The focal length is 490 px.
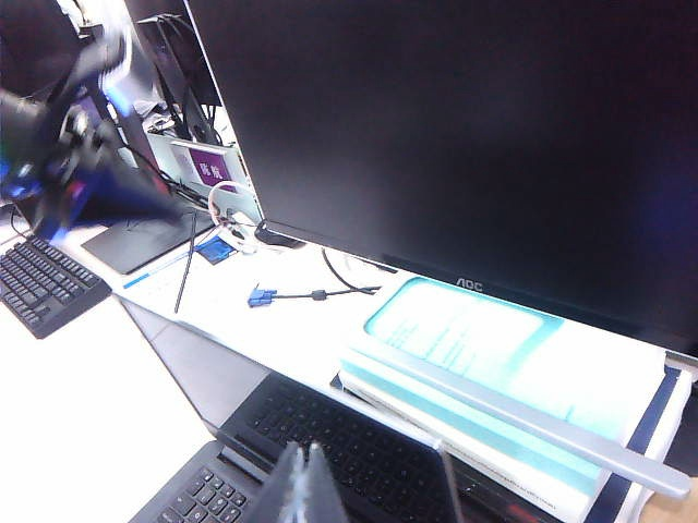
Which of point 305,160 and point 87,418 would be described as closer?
point 305,160

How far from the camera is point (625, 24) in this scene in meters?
0.239

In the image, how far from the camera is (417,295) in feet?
1.777

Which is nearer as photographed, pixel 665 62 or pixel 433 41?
pixel 665 62

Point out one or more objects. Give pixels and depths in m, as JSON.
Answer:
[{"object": "black AOC monitor", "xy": [458, 143], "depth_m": 0.337}]

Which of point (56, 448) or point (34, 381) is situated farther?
point (34, 381)

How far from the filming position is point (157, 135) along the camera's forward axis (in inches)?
41.15

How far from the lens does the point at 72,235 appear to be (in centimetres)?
110.4

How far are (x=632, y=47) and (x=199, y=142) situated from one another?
0.851 m

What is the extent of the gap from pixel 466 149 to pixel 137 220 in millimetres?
243

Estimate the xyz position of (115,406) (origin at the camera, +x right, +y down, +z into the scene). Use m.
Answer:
(-0.309, 0.189, 0.641)

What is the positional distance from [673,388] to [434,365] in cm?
21.2

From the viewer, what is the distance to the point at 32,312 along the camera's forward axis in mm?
817

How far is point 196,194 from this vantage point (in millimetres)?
1046

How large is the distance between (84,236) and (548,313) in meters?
1.035

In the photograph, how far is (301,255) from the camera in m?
0.844

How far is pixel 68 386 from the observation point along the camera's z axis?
27.29 inches

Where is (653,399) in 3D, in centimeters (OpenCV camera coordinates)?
(26.4, 12.3, 44.0)
